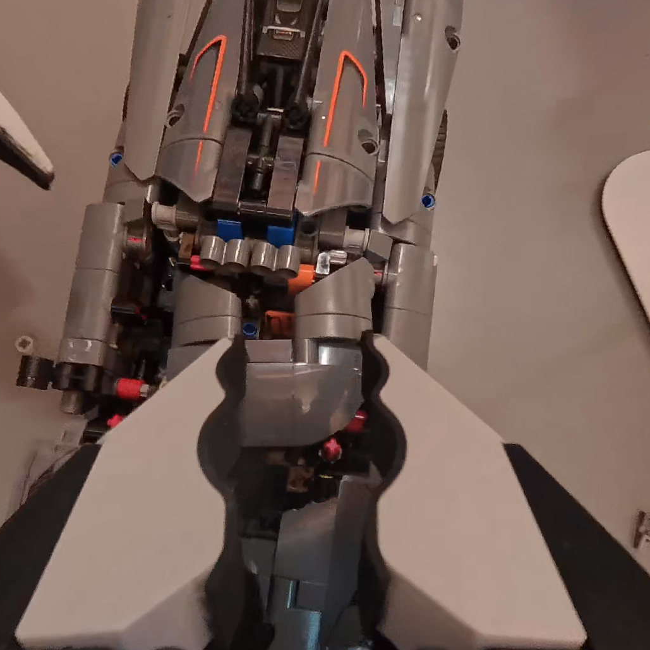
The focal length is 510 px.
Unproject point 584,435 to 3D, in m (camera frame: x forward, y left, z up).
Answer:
(0.210, -0.107, -0.047)

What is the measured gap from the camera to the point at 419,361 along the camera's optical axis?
17.2 cm

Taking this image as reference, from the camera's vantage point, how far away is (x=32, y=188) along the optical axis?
0.778 feet

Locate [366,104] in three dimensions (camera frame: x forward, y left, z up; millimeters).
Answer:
(180, -13, 71)

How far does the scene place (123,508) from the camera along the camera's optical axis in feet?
0.246

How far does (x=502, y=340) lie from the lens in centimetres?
22.4

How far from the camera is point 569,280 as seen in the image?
23.5cm

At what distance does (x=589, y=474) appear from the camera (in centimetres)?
20.5

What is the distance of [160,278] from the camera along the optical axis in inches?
7.16

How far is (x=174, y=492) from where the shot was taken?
7.8cm

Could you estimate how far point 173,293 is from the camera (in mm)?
176
